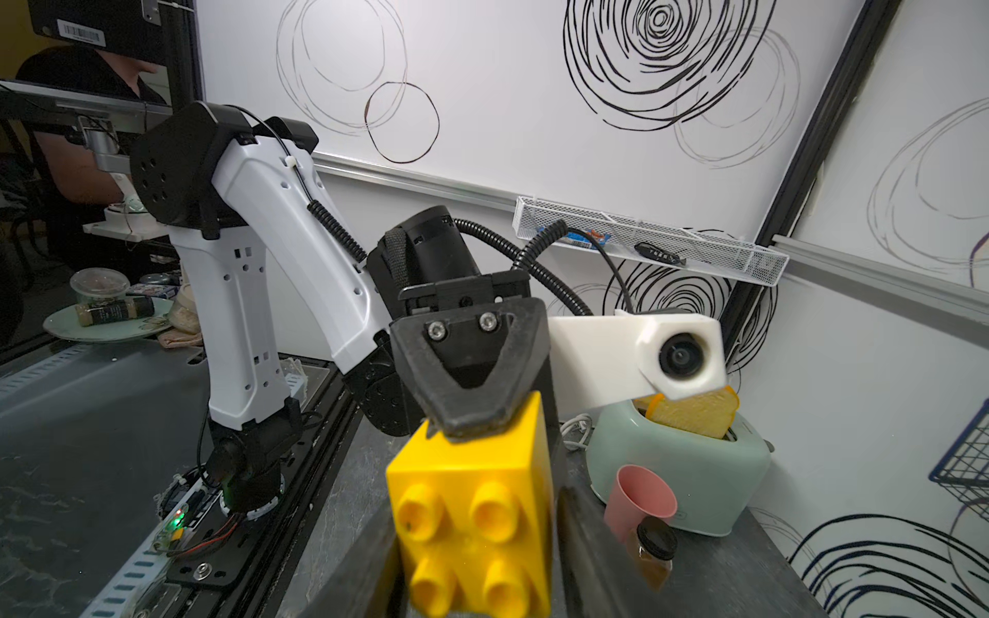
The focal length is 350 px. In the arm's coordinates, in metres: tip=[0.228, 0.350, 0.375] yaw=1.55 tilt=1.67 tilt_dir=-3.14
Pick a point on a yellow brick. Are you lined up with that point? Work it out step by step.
Yellow brick: at (477, 513)
Where the gripper would land if lowered vertically: (486, 504)
Offset right in the image ≈ -0.007 m
Offset up in the image ≈ -0.022 m
Image right, in the arm's axes = (cos(yaw), sin(yaw)) = (cos(1.55), sin(1.55)) = (0.021, 1.000)
Image up, in the arm's axes = (-sin(yaw), cos(yaw)) = (-1.000, 0.021)
Move = offset right * image right + offset up * image up = -0.007 * (0.021, 1.000) + (-0.022) * (-1.000, 0.021) = (0.022, -0.007) m
Goal = tip + move = (0.228, 0.350) + (0.022, -0.007) = (0.250, 0.343) m
Length of the move = sqrt(0.022^2 + (-0.007)^2) = 0.023 m
Lined up (within 0.02 m)? 0.023 >= 0.02, so no
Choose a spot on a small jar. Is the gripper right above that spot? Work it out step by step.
Small jar: at (655, 547)
Where the gripper would land if lowered vertically: (486, 504)
Offset right in the image ≈ 0.252 m
Offset up in the image ≈ 0.211 m (measured parallel to the ground, though from here the point appears below the landing spot)
Image right, in the arm's axes = (cos(yaw), sin(yaw)) = (cos(1.55), sin(1.55)) = (0.021, 1.000)
Image up, in the arm's axes = (-sin(yaw), cos(yaw)) = (-1.000, 0.021)
Move = offset right * image right + offset up * image up = 0.252 * (0.021, 1.000) + 0.211 * (-1.000, 0.021) = (-0.206, 0.256) m
Goal = tip + move = (0.228, 0.350) + (-0.206, 0.256) = (0.022, 0.606) m
Length of the move = sqrt((-0.206)^2 + 0.256^2) = 0.329 m
Lined up (within 0.02 m)? 0.329 >= 0.02, so no
